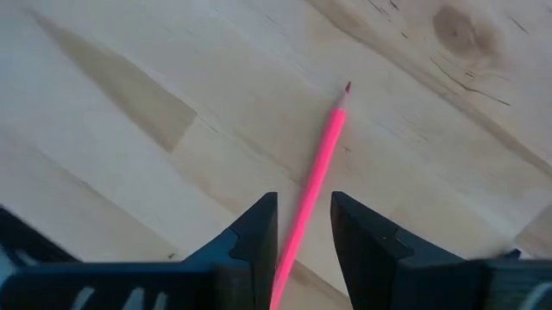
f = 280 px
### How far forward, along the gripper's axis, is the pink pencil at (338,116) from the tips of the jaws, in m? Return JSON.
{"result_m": 0.058}

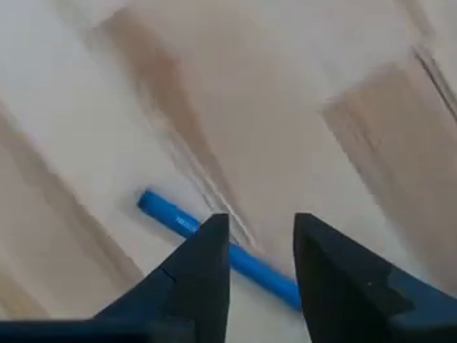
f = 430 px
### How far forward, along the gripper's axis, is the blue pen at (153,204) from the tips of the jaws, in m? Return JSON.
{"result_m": 0.042}

